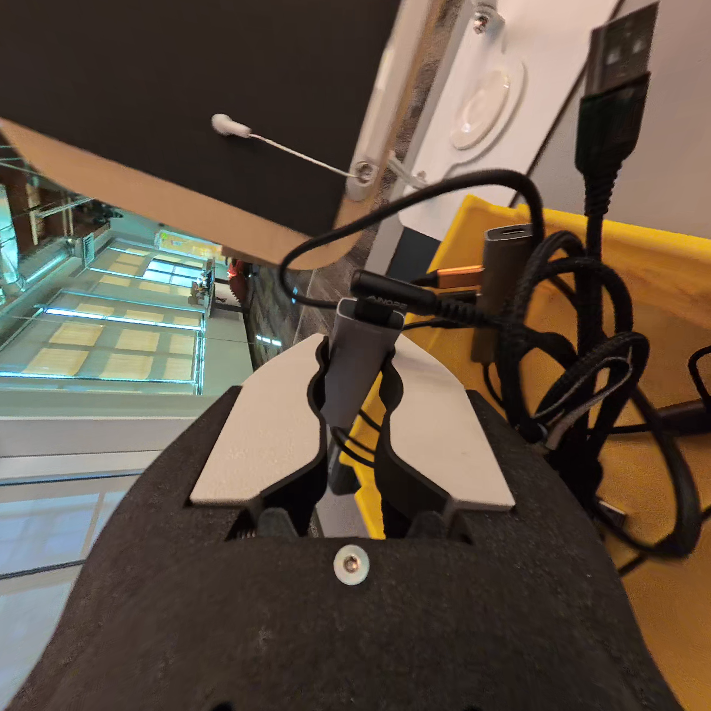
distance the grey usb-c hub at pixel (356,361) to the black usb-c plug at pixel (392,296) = 1.5 inches
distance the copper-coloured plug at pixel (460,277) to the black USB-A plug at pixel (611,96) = 3.2 inches
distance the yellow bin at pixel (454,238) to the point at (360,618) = 6.7 inches
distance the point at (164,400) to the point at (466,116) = 138.4 inches
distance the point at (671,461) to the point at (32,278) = 215.7 inches
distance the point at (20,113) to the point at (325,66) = 7.3 inches
